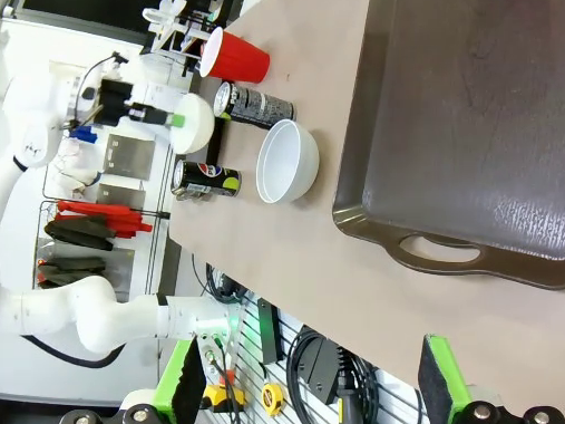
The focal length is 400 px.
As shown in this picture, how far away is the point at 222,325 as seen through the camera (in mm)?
998

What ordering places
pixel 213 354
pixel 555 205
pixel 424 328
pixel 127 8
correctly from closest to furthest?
pixel 555 205, pixel 424 328, pixel 213 354, pixel 127 8

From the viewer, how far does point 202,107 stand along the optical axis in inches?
26.97

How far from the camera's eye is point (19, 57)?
3208 mm

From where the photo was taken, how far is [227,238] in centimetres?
76.0

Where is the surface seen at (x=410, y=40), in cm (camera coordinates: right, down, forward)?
(13.8, -19.0, 40.4)

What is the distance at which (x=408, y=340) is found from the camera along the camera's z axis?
354mm

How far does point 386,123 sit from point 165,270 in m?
4.11

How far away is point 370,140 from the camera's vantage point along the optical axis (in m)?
0.44

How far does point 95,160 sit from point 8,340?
2.16 m

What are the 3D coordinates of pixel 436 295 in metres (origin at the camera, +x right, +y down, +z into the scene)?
(0.136, 0.073, 0.336)

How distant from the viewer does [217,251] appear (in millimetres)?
795

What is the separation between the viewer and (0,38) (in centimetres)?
307.0

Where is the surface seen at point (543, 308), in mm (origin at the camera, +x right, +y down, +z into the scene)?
(189, 68, 245)

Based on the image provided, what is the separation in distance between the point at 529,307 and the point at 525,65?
0.20m

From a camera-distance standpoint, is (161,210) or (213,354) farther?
(161,210)

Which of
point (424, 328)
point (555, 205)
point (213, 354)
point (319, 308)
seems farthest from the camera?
point (213, 354)

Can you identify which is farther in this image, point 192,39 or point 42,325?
point 192,39

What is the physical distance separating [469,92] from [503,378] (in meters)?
0.25

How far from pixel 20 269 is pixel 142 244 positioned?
1344 mm

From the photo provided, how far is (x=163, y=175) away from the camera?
4115 mm

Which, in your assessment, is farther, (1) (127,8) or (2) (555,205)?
(1) (127,8)

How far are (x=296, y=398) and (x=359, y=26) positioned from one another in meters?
0.65
